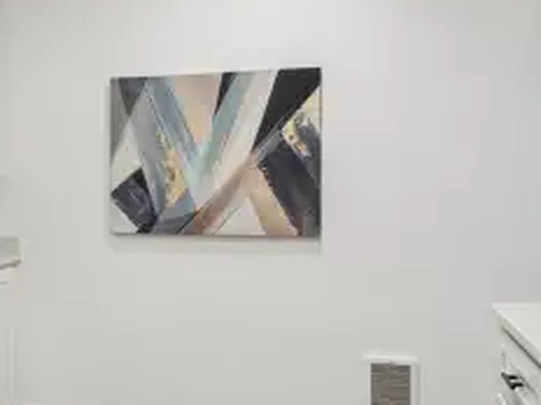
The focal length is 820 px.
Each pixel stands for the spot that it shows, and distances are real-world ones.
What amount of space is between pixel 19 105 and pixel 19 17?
1.46ft

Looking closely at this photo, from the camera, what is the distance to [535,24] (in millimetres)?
3655

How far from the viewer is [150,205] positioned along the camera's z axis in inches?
152

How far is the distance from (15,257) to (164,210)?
0.79 meters

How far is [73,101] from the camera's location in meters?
3.93

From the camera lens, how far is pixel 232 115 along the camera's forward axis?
3779mm

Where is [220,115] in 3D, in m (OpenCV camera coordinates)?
(-0.24, -0.40, 3.78)

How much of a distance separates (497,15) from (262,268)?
4.88 ft

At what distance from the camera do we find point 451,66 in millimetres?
3700

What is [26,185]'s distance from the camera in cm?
397

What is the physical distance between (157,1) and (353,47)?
0.94m

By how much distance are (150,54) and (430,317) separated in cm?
175

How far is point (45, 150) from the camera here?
13.0 feet

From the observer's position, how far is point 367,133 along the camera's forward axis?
375cm

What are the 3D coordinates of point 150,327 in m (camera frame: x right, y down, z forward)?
(-0.58, 0.60, 3.90)

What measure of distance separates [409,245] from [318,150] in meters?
0.57

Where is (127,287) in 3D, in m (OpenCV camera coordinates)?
(-0.70, 0.41, 3.91)

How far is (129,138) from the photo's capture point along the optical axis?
152 inches
